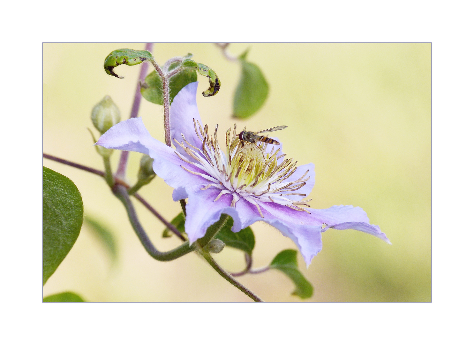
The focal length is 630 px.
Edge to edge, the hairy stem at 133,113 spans 2 mm.
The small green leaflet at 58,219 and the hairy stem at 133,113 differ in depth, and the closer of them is the small green leaflet.
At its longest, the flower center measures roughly 39 mm.
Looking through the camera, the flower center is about 164 mm away.
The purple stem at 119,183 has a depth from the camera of 181 mm.
